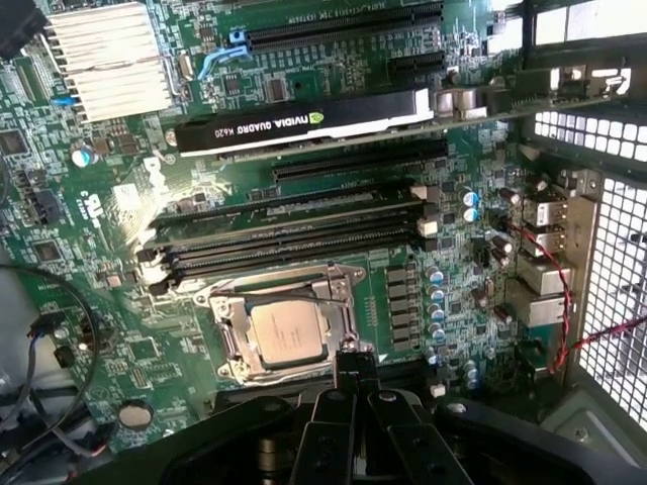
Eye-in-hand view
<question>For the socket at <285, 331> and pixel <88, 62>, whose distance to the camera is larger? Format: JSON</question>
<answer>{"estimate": "socket at <285, 331>"}</answer>
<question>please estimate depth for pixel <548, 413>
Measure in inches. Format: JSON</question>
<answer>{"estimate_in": 9.1}</answer>
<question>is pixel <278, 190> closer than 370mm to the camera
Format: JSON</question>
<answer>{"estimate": true}</answer>
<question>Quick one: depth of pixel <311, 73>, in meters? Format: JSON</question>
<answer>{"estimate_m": 0.190}</answer>
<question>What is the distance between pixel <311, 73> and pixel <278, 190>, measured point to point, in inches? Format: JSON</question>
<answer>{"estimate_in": 2.4}</answer>
